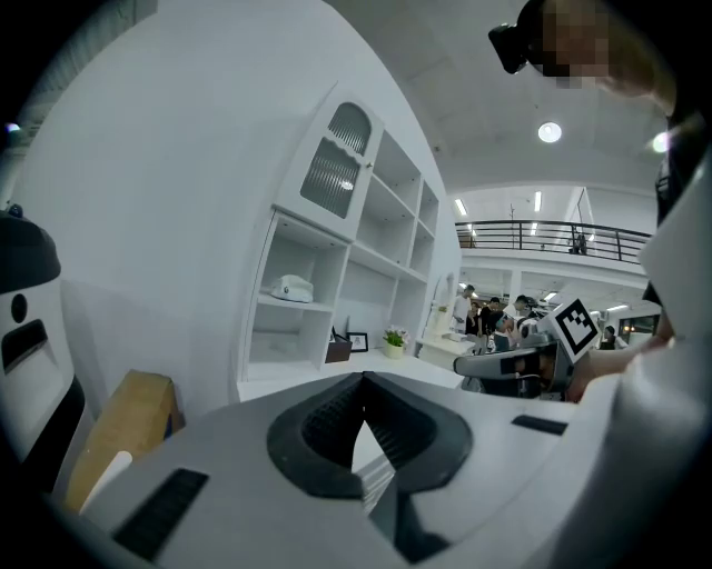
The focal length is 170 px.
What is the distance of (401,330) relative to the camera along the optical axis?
97.7 cm

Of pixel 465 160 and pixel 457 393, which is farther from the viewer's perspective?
pixel 465 160

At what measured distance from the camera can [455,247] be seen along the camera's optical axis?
211.9cm

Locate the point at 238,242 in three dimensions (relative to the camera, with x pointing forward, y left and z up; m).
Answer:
(0.547, 0.448, 0.162)

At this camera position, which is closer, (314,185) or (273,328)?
(314,185)

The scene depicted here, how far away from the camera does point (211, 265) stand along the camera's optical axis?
19.39 inches

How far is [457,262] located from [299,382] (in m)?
2.508

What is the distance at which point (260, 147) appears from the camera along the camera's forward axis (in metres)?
0.526

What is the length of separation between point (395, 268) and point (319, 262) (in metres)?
0.394

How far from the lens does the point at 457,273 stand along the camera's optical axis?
2280 mm

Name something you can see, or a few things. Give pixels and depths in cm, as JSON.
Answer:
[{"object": "white cap", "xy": [293, 289], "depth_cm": 50.1}]

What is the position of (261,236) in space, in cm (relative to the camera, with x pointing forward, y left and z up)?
(40.3, 25.4, 13.2)

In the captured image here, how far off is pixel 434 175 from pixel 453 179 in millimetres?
4018

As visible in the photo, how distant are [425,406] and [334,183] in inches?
23.85

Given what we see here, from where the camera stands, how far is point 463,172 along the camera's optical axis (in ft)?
12.938

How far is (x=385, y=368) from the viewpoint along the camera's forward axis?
30.80 inches

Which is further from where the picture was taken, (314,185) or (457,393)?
(314,185)

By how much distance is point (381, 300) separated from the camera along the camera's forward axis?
3.708 ft
